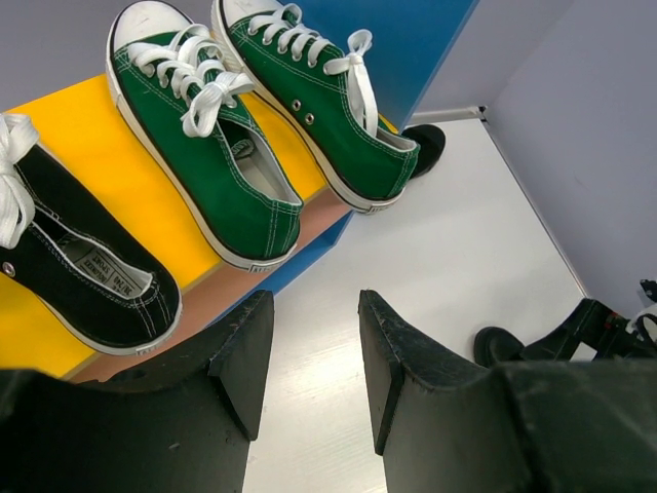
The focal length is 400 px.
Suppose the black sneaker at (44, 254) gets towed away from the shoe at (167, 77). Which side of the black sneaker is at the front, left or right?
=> Left.
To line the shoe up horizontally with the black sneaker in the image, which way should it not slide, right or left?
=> Right.
